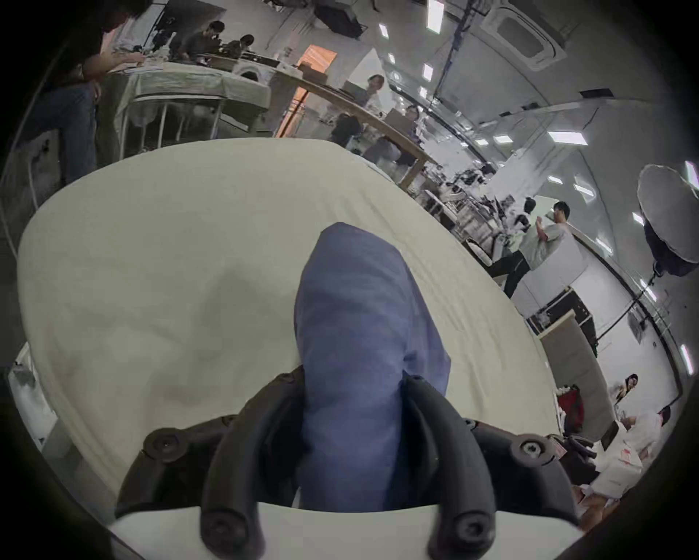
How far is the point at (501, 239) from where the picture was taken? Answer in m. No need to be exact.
2.61 m or so.
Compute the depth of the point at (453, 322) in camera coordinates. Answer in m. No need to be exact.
0.38 m or so.
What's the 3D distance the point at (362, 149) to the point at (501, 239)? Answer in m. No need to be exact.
I'd say 2.41 m.
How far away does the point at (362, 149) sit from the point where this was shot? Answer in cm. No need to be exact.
The point at (362, 149) sits about 206 cm away.
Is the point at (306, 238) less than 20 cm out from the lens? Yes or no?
No
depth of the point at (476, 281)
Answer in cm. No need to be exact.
Its depth is about 71 cm.
